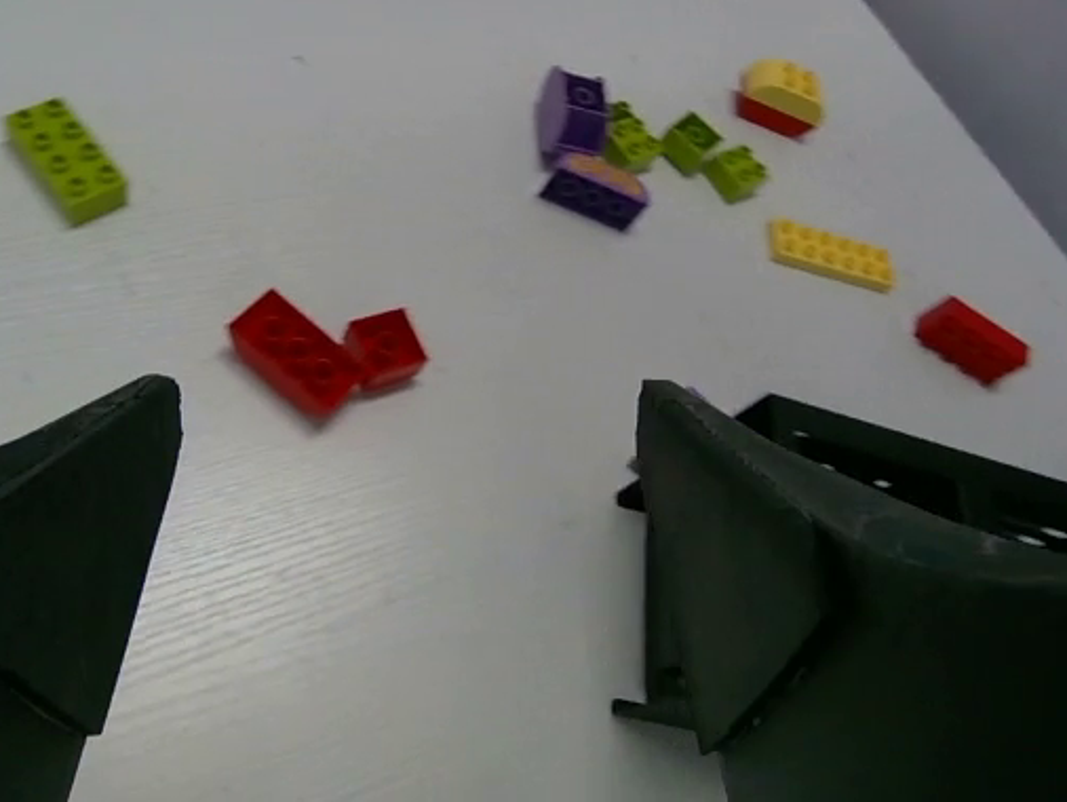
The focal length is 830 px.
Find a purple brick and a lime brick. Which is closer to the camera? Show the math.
Purple brick: pixel (587, 184), depth: about 51.0 cm
Lime brick: pixel (85, 184), depth: about 40.8 cm
Depths: 40.8 < 51.0
Closer: lime brick
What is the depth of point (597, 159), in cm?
51.2
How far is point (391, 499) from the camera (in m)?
0.396
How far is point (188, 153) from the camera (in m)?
0.461
